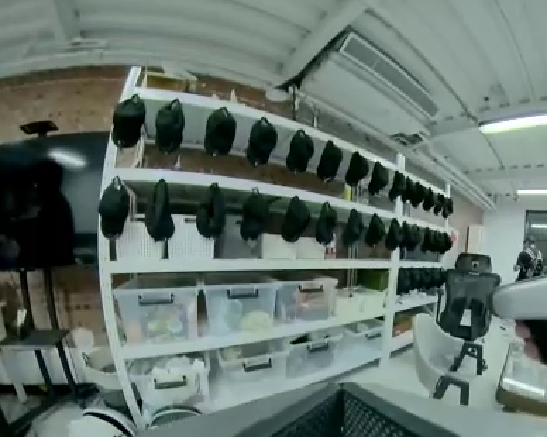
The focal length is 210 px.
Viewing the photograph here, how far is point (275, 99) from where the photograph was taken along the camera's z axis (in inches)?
60.37

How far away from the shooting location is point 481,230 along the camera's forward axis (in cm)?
281.8

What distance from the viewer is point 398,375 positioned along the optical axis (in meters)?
1.230

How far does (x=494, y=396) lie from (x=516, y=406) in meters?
0.295

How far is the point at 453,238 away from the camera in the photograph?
1.849 metres

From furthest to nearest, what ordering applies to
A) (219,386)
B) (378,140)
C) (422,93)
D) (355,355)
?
(378,140), (422,93), (355,355), (219,386)

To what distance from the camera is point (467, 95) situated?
1514 millimetres

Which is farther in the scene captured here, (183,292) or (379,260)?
(379,260)

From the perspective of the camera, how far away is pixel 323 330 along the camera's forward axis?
1.373 meters

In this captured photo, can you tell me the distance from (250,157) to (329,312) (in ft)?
3.532

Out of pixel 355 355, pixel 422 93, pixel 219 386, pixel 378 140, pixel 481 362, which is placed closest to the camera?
pixel 481 362

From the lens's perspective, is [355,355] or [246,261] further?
[355,355]

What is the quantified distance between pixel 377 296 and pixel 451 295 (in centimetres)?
70.3

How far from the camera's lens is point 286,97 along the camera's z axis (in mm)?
1515

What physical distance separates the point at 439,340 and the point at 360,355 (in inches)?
30.67

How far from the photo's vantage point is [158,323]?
0.974 metres

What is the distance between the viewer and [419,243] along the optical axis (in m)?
1.583

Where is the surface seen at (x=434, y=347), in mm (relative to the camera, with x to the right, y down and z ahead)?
(819, 647, 749)

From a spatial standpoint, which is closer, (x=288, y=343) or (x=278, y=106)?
(x=288, y=343)

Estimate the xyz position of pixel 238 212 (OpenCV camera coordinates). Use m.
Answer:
(-0.187, -0.036, 1.209)

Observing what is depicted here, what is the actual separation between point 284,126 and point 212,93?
0.947 meters

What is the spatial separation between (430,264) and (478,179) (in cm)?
246.5

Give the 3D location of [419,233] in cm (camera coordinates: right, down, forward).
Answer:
(127.3, 7.6, 160.4)
